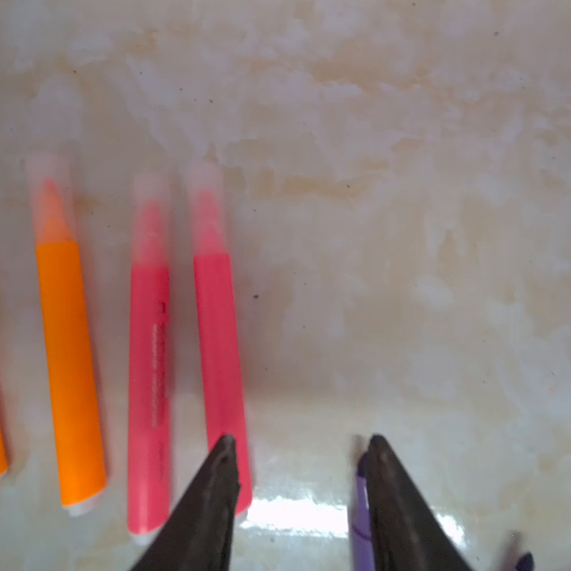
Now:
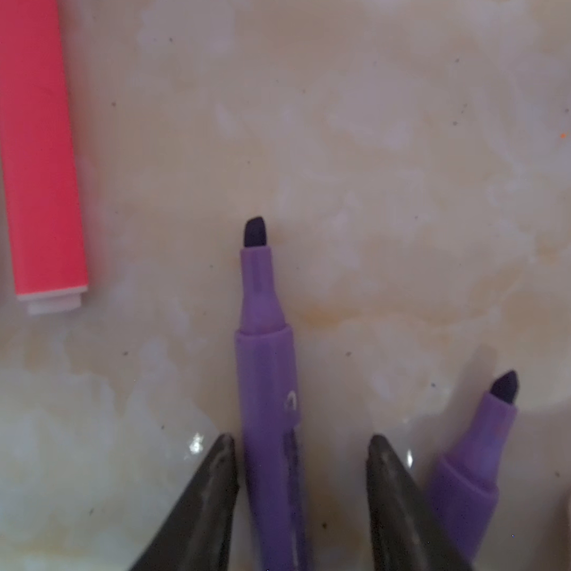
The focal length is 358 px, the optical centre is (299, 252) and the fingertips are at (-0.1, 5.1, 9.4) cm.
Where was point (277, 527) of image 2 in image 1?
out of view
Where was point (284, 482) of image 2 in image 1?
out of view
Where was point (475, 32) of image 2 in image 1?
[494, 323]
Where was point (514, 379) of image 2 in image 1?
[531, 559]
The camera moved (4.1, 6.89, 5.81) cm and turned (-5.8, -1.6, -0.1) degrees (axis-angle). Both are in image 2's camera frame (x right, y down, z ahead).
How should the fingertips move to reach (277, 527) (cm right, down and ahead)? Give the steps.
Same point in image 1: out of view, so can't triangulate
Depth ~ 8.7 cm
Right of the camera ~ -0.5 cm
Down from the camera ~ 6.3 cm
From the fingertips = (right, down, depth) - fingertips = (-0.5, 6.3, 8.7) - (-0.1, 5.1, 9.4) = (-0.4, 1.2, -0.7) cm
Between the fingers? yes
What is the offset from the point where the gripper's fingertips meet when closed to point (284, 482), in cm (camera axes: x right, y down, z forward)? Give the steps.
Same point in image 1: out of view, so can't triangulate
Depth ~ 8.6 cm
Right of the camera ~ -0.3 cm
Down from the camera ~ 5.2 cm
From the fingertips = (right, down, depth) - fingertips = (-0.3, 5.2, 8.6) - (-0.1, 5.1, 9.4) = (-0.2, 0.1, -0.8) cm
Between the fingers? yes
